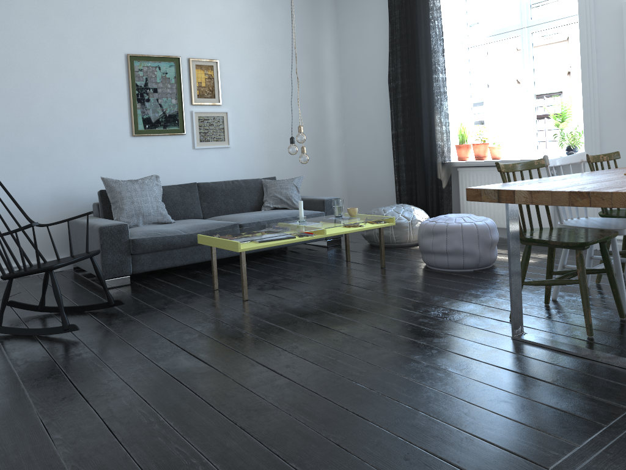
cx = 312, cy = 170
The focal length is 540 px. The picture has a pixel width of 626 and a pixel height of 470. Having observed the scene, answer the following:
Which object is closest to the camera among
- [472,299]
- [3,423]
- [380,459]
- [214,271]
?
[380,459]

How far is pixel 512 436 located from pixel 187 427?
1.07m

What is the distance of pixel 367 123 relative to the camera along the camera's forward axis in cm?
663

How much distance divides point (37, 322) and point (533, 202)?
2.90 meters

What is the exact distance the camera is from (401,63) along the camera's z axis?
5911 mm

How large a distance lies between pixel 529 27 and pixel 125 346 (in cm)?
467

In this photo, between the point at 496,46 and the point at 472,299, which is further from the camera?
the point at 496,46

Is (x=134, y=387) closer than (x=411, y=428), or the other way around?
(x=411, y=428)

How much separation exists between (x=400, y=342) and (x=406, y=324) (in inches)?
10.5

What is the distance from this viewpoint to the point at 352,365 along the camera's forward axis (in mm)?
2324

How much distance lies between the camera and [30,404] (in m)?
2.12

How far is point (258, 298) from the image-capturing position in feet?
11.6

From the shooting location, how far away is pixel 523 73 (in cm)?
543

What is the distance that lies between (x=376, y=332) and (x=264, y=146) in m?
3.81

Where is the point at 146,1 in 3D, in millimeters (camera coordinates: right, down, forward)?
(-1688, -1713, 5454)

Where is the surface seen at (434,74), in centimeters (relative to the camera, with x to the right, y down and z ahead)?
(126, -99, 557)

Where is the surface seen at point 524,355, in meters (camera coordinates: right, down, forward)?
(0.91, 0.80, 2.33)

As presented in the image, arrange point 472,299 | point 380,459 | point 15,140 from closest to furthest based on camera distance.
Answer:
point 380,459
point 472,299
point 15,140

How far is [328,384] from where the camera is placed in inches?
84.7

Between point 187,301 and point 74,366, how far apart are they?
1.11 meters

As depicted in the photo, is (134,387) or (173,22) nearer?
(134,387)

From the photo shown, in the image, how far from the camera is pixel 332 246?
5.40 metres

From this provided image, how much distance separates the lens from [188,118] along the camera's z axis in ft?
18.7
